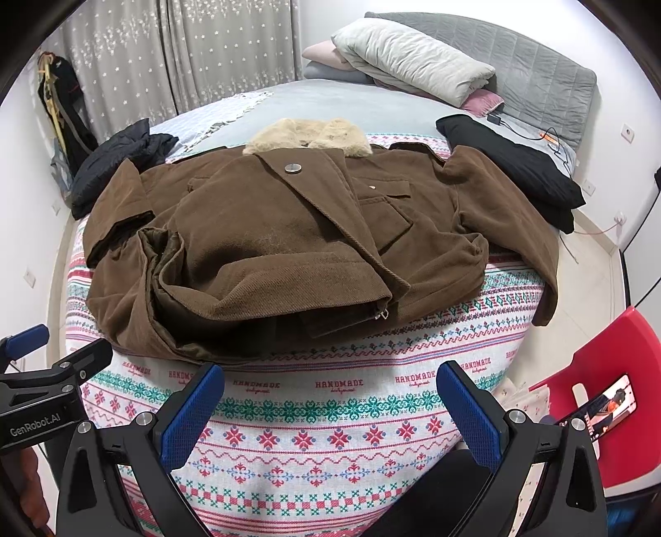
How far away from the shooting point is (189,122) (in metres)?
0.826

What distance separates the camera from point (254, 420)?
0.589 ft

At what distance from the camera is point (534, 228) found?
306 mm

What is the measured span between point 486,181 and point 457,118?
1.345 feet

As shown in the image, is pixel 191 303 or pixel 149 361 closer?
pixel 191 303

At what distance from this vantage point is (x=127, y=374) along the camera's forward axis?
0.187m

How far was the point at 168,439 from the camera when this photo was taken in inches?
2.28

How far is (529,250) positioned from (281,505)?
1.349 feet

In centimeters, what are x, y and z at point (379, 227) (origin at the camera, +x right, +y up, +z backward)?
(5.6, 7.1, -28.2)

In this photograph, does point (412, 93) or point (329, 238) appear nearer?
point (329, 238)

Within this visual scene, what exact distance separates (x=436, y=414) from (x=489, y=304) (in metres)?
0.143

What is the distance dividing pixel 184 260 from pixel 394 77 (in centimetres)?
153.7

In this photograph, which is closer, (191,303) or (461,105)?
(191,303)

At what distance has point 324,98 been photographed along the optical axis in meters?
0.889

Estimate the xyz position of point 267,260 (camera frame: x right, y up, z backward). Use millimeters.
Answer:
(-39, 19, -157)

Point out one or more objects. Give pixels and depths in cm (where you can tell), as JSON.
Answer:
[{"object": "brown jacket", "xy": [269, 244], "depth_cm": 17.1}, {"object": "red chair", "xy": [619, 343]}, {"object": "phone screen", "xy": [607, 403]}, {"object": "patterned blanket", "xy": [331, 434], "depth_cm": 17.7}]

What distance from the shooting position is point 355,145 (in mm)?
429

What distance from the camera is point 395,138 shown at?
56.1 cm
